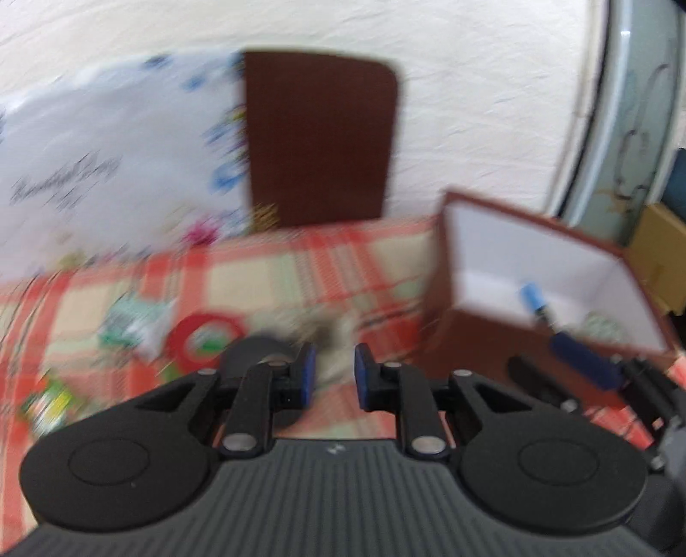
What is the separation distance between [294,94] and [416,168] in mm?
226

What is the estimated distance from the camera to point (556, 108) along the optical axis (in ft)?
1.524

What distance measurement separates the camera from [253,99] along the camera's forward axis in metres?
0.307

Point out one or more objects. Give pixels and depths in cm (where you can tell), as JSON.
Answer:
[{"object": "teal packet", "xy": [128, 325], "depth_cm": 24.1}, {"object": "green packet", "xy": [46, 403]}, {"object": "white flowered bag", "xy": [107, 163], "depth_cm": 28.0}, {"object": "dark brown notebook", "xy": [317, 142], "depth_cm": 36.4}, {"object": "red tape roll", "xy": [206, 338], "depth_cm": 23.3}]

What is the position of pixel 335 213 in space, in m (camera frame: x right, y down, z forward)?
(0.003, -0.085, 0.434)

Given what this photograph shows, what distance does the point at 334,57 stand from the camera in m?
0.306

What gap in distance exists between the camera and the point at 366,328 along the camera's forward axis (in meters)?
0.298

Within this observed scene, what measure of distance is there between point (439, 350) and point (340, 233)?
0.757 ft

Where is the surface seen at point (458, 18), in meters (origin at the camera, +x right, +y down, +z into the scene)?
(0.177, -0.365, 0.317)

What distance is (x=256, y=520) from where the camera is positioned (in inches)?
1.56

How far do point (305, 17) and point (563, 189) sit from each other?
66.6 cm

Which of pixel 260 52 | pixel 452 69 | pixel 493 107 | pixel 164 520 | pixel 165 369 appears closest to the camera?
pixel 164 520

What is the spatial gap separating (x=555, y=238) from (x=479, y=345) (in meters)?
0.207

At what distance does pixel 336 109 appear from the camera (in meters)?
0.346

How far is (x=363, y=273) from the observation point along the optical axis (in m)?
0.353

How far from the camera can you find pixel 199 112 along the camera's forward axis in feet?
0.963

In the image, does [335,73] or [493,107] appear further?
[493,107]
